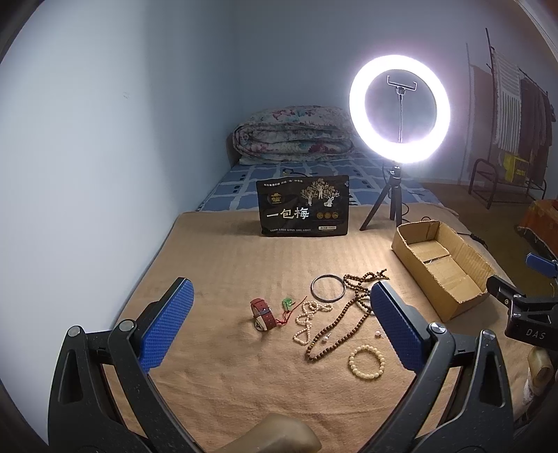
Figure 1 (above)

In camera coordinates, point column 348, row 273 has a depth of 443 mm.
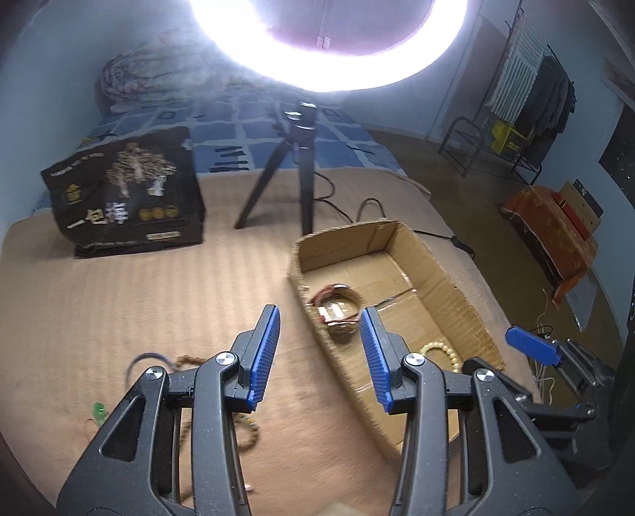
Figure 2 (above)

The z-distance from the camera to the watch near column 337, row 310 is 285 mm.
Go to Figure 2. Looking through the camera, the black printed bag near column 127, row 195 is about 235 mm away.
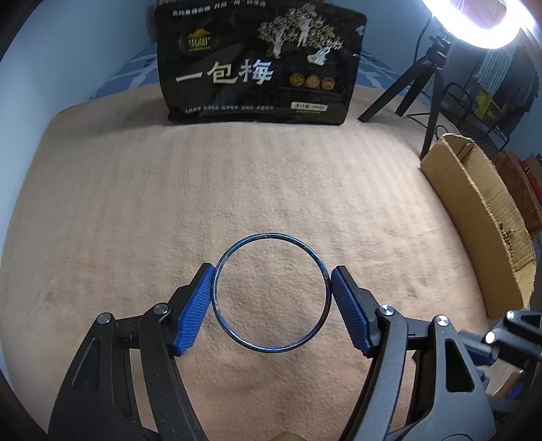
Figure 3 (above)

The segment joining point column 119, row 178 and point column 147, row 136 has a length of 67 mm.
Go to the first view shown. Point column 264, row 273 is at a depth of 464 mm.
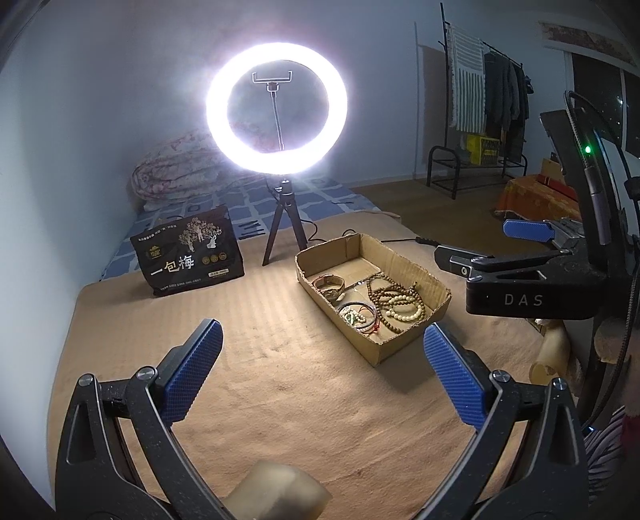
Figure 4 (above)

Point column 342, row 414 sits 271 mm from the camera.
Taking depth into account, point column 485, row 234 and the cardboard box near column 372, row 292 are 1238 mm apart.
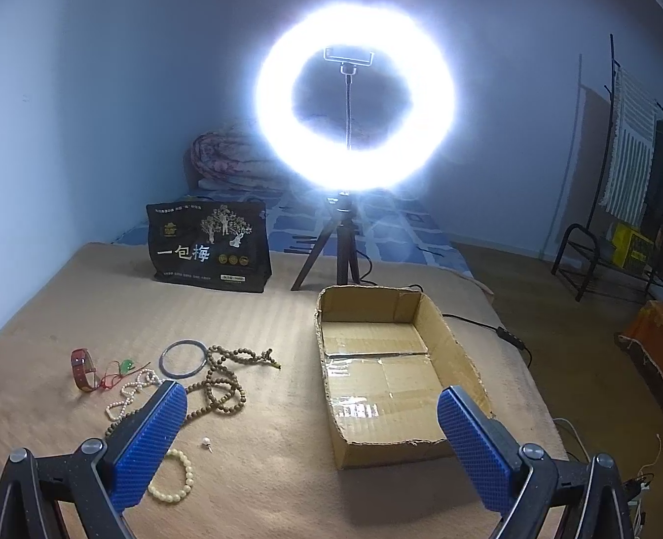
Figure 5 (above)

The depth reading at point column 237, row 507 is 209 mm.
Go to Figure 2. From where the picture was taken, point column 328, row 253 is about 312 mm away.
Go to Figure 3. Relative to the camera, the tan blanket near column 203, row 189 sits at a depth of 179 mm.
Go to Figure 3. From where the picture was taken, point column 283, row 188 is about 190 mm away.
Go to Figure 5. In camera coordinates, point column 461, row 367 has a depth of 343 mm.
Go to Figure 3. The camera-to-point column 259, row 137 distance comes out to 224 mm.
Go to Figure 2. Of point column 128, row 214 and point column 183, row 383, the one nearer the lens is point column 183, row 383.
